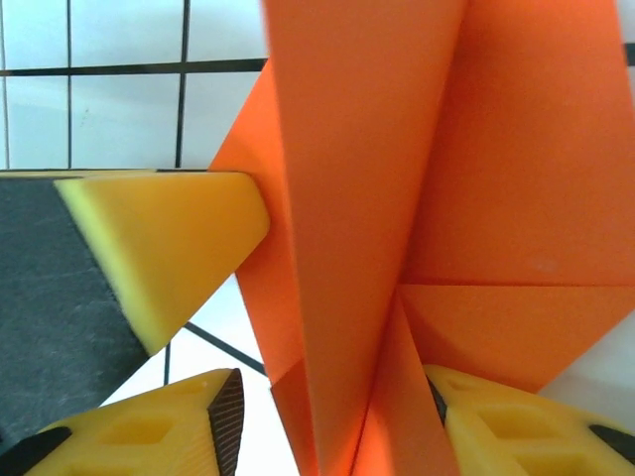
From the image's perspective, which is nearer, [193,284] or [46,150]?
[193,284]

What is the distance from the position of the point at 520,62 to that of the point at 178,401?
92mm

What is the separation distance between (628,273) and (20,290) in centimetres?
10.9

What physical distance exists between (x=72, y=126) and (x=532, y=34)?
218 mm

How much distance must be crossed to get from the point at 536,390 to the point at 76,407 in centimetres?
9.0

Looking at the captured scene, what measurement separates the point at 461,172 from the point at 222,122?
88 mm

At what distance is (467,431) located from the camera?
0.201 feet

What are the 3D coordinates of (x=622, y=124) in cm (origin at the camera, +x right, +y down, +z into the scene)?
(5.5, -2.1, 7.0)

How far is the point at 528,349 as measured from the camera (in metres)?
0.08

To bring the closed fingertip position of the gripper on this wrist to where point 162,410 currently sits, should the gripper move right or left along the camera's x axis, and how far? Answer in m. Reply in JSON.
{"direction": "left", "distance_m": 0.030}

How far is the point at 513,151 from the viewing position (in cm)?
7.8

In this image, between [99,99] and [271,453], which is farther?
[99,99]

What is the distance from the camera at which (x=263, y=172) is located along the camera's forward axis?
9.3 cm

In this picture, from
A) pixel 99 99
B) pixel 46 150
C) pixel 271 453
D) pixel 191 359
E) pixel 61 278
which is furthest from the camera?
pixel 46 150

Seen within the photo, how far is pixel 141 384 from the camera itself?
0.619ft

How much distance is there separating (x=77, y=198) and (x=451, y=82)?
0.243ft

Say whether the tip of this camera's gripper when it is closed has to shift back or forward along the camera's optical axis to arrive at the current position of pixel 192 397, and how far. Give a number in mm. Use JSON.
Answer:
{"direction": "back", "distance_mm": 19}

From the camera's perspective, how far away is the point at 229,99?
0.13 metres

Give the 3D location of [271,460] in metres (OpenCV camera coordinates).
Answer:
(-0.016, 0.078, 0.138)

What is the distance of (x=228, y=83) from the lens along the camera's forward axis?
13.3 cm

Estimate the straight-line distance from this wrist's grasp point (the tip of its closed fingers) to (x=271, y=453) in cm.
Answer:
6.3

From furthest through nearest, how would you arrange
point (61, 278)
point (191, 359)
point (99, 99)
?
1. point (99, 99)
2. point (191, 359)
3. point (61, 278)

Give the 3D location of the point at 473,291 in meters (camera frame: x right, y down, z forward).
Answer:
(0.033, 0.010, 0.082)

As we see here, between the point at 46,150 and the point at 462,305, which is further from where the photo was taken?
the point at 46,150

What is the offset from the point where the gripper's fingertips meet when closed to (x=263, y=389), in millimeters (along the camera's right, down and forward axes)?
(-21, 17, 44)

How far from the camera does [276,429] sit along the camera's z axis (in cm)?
13.5

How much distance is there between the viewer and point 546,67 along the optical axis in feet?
0.24
